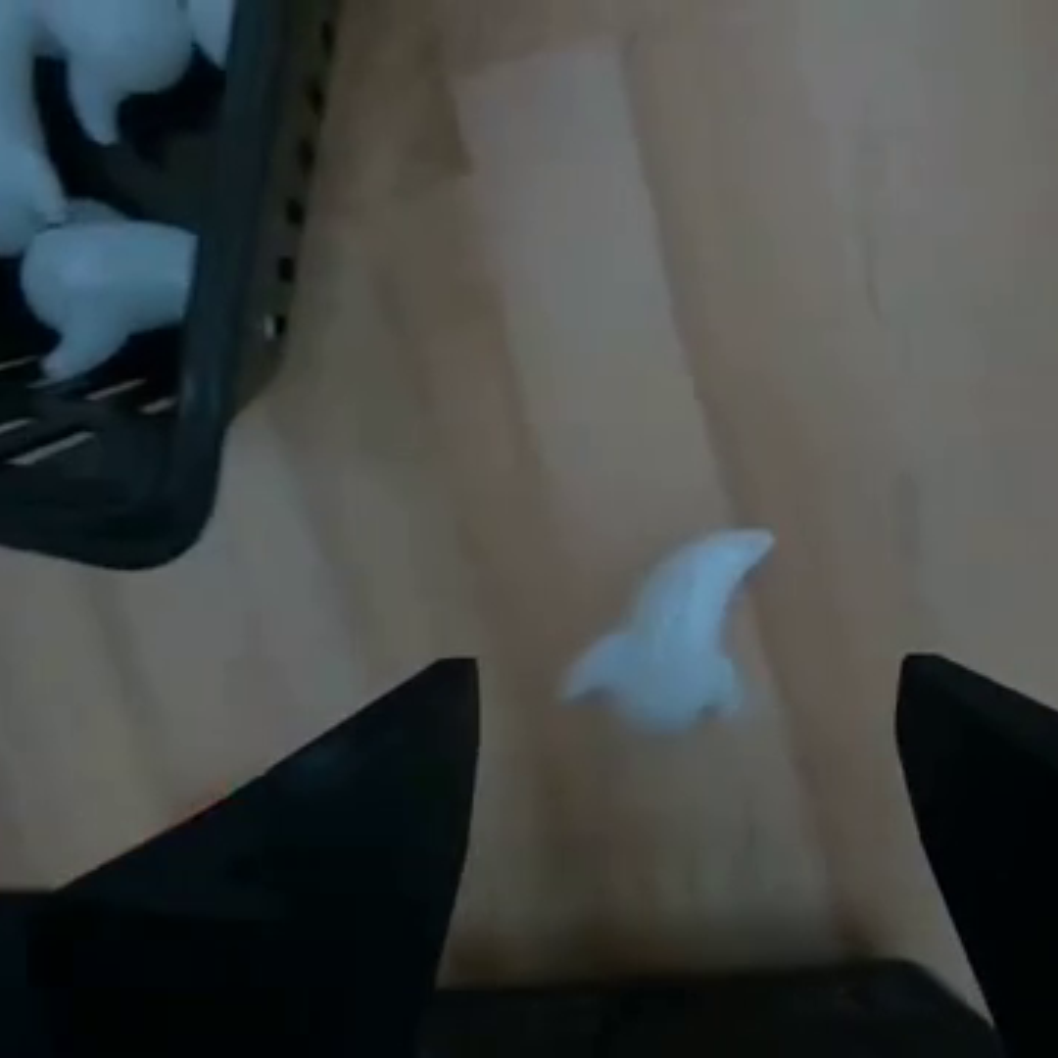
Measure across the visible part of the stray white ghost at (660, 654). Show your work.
Real span ≈ 2.8 cm
Edges: (645, 728), (683, 544)
Span in pixels = √((683 - 645)² + (728 - 544)²) = 188 px
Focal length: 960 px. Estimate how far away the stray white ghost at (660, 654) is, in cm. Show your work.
Distance from the camera = focal length × real span / span in pixels = 960 × 2.8 / 188 = 14.3 cm
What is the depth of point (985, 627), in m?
0.139
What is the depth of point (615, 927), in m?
0.146
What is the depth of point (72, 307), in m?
0.119
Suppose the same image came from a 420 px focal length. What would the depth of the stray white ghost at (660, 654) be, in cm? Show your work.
Distance from the camera = focal length × real span / span in pixels = 420 × 2.8 / 188 = 6.3 cm
